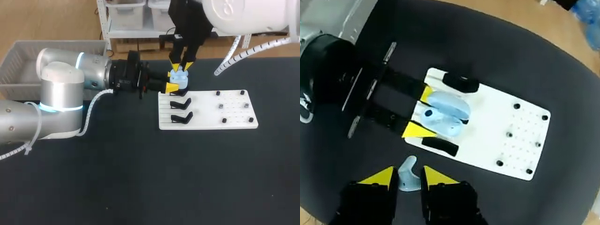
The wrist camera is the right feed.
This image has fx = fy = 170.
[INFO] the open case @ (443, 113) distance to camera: 176mm
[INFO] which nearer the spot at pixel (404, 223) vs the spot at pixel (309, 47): The spot at pixel (309, 47)
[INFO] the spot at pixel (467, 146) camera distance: 323mm
